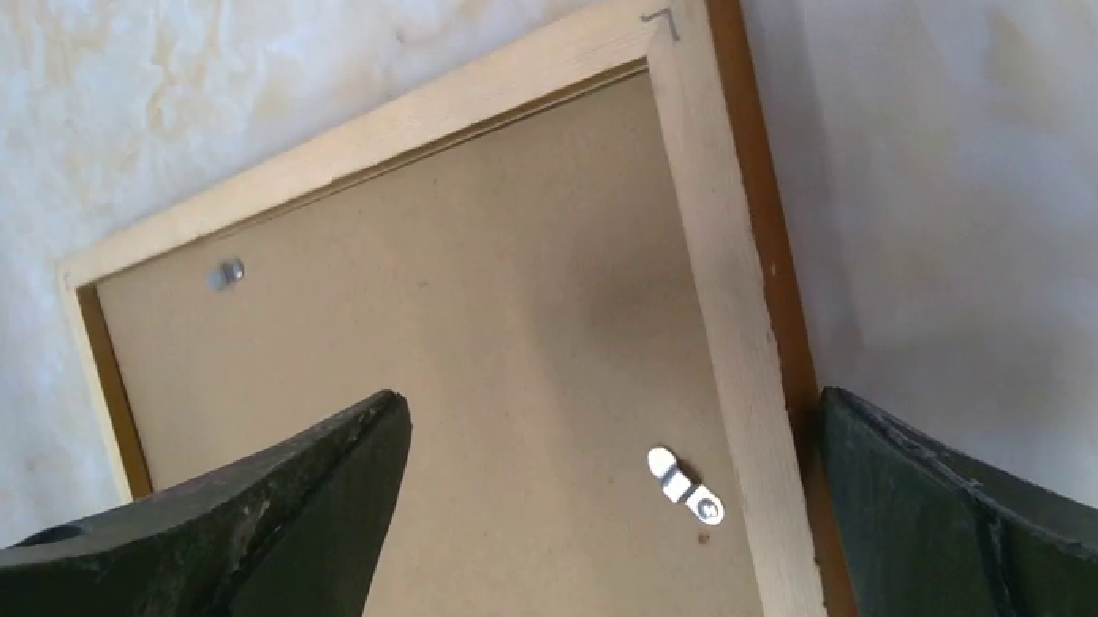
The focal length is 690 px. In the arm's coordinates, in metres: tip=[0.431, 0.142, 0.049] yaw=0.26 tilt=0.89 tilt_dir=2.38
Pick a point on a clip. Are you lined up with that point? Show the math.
Clip: pixel (685, 484)
Spot straight below the gripper: (663, 381)
Error right in the image ≈ 0.006 m
Error up in the image ≈ -0.024 m
Image right, in the arm's axes = (cos(yaw), sin(yaw)) = (cos(0.26), sin(0.26)) = (0.966, 0.257)
Image up, in the arm's axes = (-sin(yaw), cos(yaw)) = (-0.257, 0.966)
Move = error right × image right + error up × image up = 0.006 × (0.966, 0.257) + (-0.024) × (-0.257, 0.966) = (0.012, -0.022) m
New position = tip + move = (0.431, 0.142) + (0.012, -0.022) = (0.443, 0.120) m
Length of the move = √(0.012² + (-0.022)²) = 0.025 m
Lined up (within 0.02 m)? 0.025 ≥ 0.02, so no
